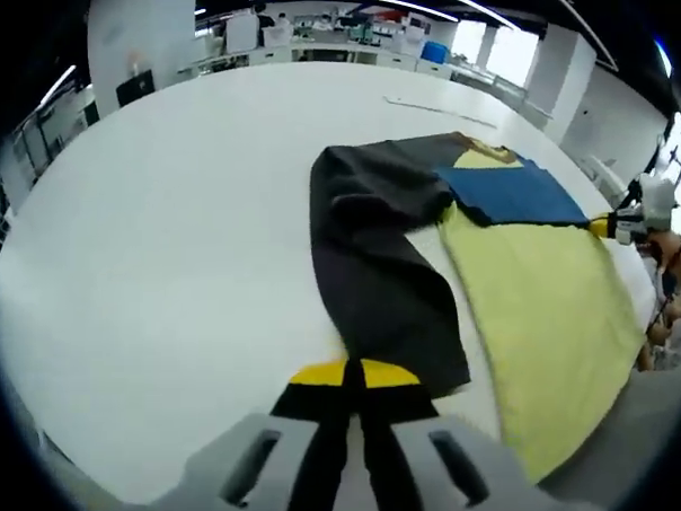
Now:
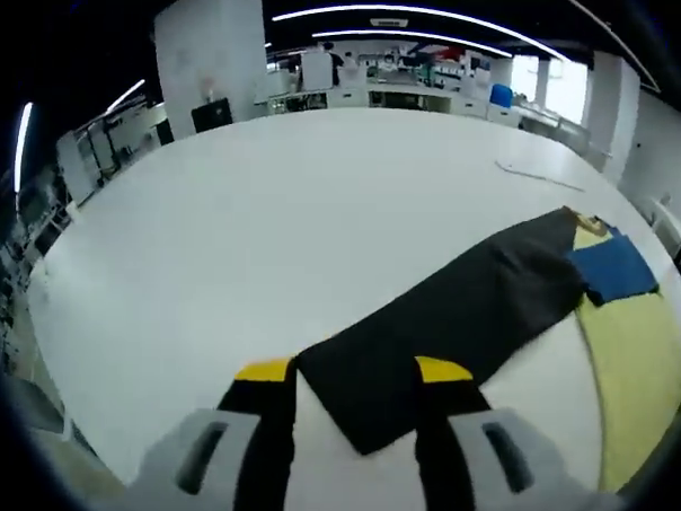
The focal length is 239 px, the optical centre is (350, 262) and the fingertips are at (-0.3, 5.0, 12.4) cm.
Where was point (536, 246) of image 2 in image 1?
[395, 157]
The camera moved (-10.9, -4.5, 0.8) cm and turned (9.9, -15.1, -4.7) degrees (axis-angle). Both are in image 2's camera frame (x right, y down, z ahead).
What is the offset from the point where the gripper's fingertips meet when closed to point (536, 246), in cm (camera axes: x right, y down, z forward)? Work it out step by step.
In image 1: (395, 157)
Lens distortion: too large to triangulate
Depth by eye ≈ 21.9 cm
Right of the camera ≈ 21.9 cm
Down from the camera ≈ -1.9 cm
From the fingertips = (right, down, depth) − fingertips = (21.9, -1.9, 21.9) − (-0.3, 5.0, 12.4) = (22.2, -6.9, 9.5) cm
Would closing now pinch that exact spot? no
